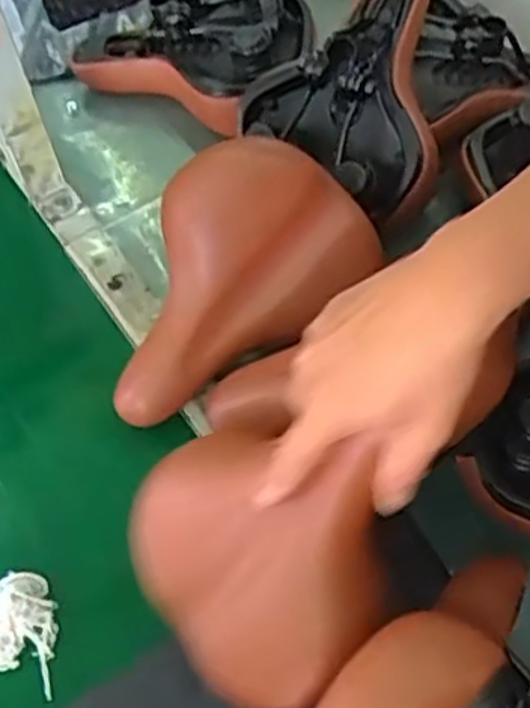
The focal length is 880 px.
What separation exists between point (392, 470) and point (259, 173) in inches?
11.12

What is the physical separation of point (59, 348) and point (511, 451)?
621 mm

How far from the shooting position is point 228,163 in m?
0.684

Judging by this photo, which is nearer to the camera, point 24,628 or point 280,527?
point 280,527

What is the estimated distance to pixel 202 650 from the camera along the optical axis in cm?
57.9

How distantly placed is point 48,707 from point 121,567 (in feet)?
1.387

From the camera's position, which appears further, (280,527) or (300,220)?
(300,220)

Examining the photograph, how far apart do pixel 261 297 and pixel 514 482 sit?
0.242 meters

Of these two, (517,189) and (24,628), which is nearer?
(517,189)

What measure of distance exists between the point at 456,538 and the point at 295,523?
0.645 feet

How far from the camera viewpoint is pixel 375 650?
1.524 feet

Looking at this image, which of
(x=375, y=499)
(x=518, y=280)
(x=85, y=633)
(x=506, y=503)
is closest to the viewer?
(x=518, y=280)

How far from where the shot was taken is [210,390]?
74.0 cm

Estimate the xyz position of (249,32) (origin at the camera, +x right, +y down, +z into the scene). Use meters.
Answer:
(-0.015, -0.299, 0.832)

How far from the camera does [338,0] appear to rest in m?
1.001

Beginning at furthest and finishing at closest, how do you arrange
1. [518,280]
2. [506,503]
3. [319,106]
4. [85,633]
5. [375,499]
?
[85,633] > [319,106] > [506,503] > [375,499] > [518,280]

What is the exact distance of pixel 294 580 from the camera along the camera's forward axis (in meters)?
0.545

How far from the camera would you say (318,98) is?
0.761 m

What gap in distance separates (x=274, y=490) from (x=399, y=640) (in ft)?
0.362

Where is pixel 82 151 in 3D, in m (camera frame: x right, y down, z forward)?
(-0.187, -0.206, 0.908)

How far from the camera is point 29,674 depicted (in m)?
0.659

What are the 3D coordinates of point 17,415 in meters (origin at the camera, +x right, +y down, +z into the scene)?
(-0.296, 0.073, 1.054)

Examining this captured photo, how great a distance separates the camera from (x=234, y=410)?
2.289 feet
